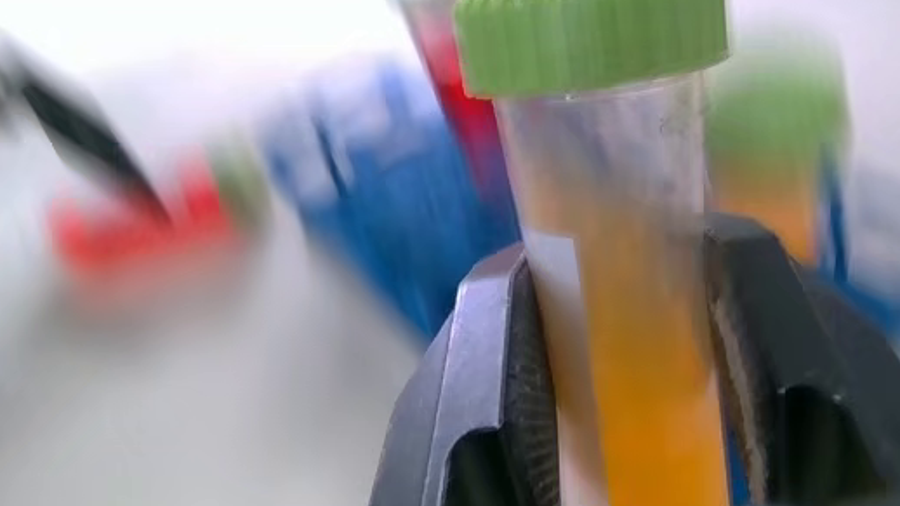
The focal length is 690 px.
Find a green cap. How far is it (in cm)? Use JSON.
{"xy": [596, 30], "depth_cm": 7.0}
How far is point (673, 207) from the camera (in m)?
0.081
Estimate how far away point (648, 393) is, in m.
0.088
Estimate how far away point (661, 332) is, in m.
0.086
